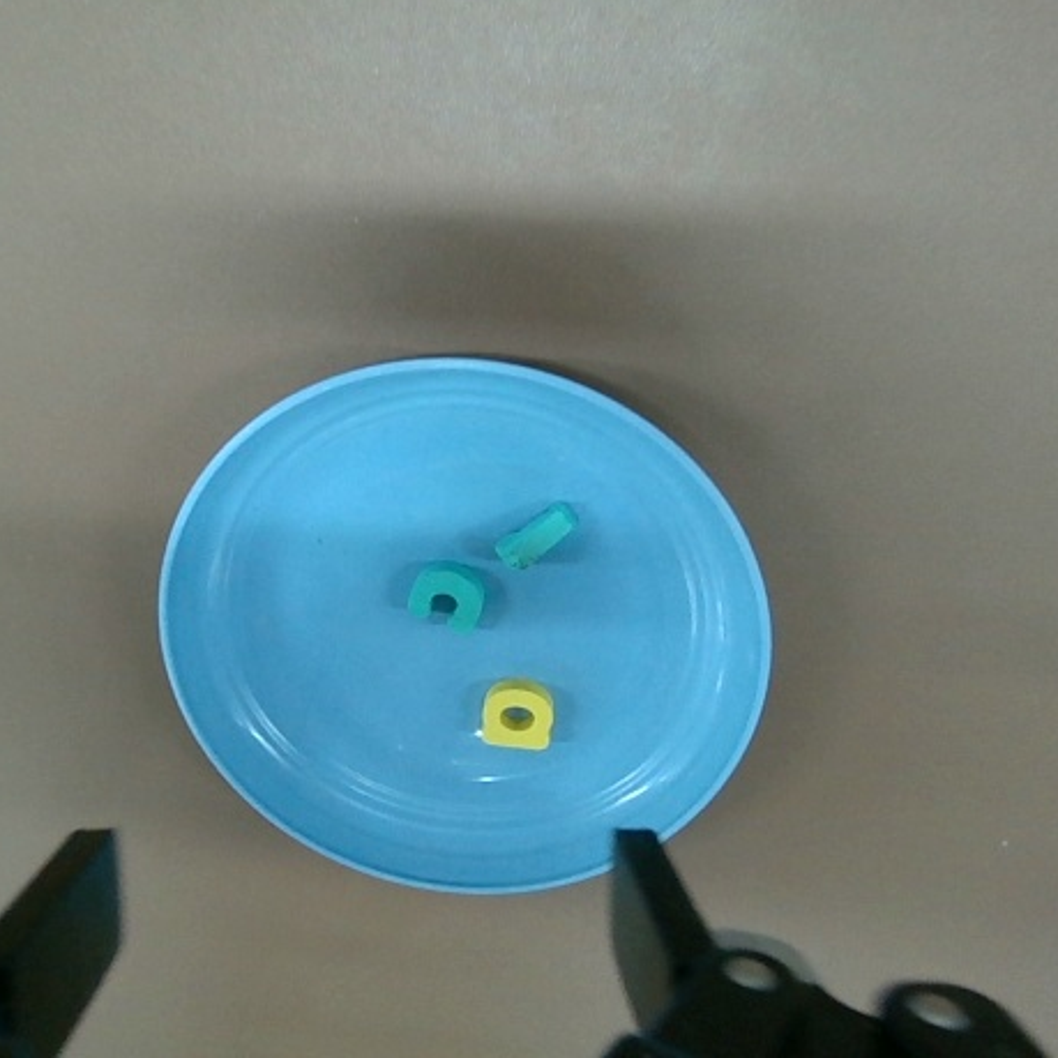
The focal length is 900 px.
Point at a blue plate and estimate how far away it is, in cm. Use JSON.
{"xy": [333, 701], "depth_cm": 32.2}
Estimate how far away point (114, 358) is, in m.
0.29
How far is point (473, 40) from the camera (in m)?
0.24
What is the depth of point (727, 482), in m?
0.28
